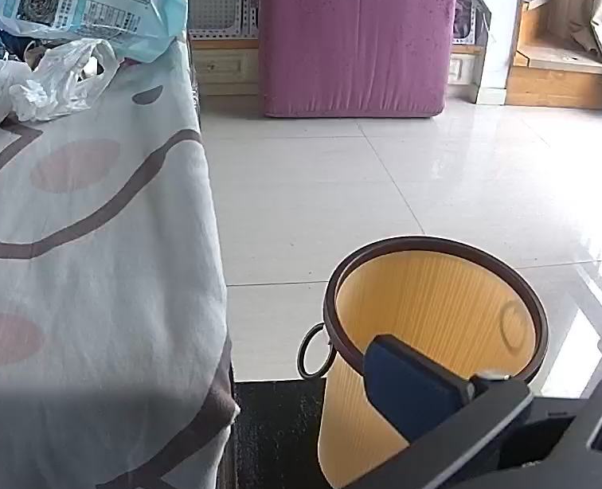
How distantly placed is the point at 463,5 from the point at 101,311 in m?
2.418

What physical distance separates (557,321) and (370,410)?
101.7cm

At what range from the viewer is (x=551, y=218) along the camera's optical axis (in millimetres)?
1801

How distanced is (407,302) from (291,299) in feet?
2.189

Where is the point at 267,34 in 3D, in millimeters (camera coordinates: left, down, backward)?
(102, -733, -2007)

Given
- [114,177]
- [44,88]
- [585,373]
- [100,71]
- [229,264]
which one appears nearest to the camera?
[114,177]

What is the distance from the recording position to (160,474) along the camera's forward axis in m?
0.197

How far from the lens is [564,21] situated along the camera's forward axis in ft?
9.180

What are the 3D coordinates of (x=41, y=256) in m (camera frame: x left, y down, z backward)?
(0.108, 0.006, -0.235)

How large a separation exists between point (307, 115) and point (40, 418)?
81.50 inches

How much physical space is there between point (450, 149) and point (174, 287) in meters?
2.016

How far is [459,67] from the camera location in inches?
95.97

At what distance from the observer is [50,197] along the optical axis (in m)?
0.274

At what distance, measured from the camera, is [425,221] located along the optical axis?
5.627 feet

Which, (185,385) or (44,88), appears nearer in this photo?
(185,385)

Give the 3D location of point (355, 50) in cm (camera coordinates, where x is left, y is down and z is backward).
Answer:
(-21.5, -68.9, -207.6)

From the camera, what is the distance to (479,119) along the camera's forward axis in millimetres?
2380

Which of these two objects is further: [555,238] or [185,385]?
[555,238]

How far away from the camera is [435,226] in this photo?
1700 mm

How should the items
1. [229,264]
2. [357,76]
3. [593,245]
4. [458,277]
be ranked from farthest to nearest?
[357,76], [593,245], [229,264], [458,277]

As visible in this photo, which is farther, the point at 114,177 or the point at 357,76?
the point at 357,76

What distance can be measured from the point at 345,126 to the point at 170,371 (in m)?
2.075

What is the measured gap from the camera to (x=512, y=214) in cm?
179.7
